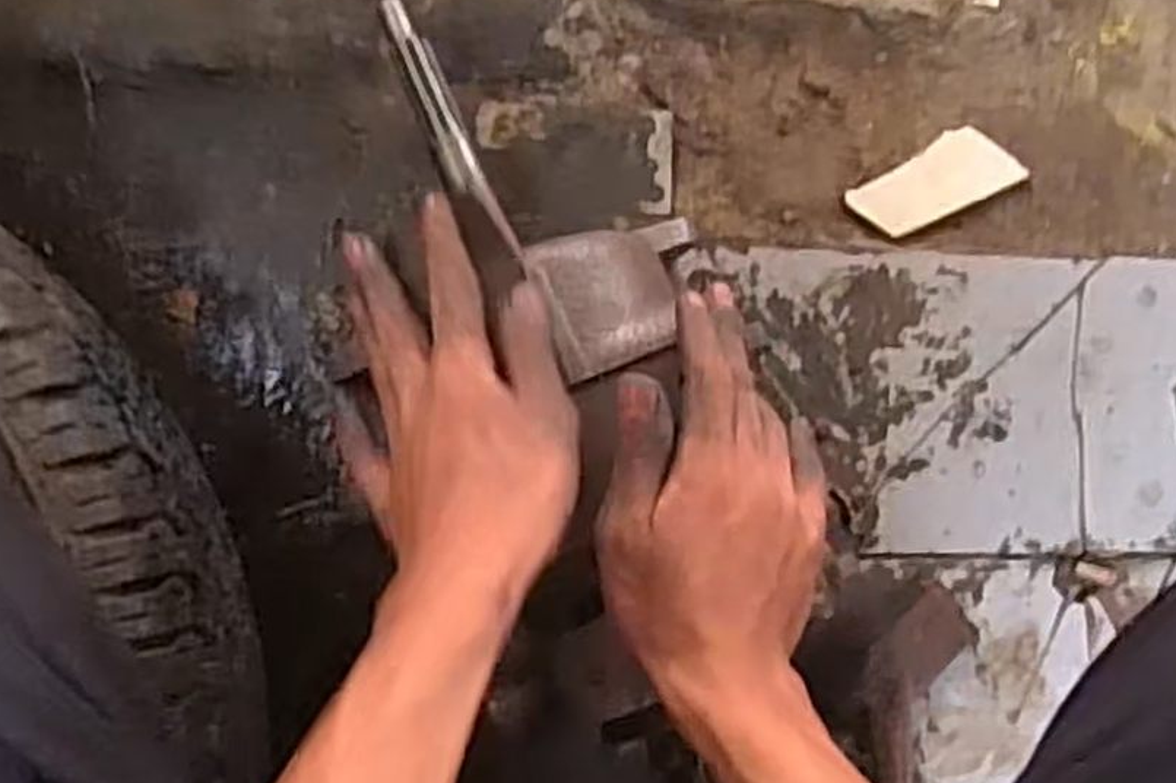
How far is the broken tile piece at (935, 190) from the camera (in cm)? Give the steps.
Opposite edges: (859, 219), (1005, 148)
True size: about 10.3 cm
Apparent size = sqrt((1005 - 859)^2 + (219 - 148)^2) = 162 px
Focal length: about 1150 px
Depth = focal length * true size / apparent size = 1150 * 10.3 / 162 = 73.1 cm
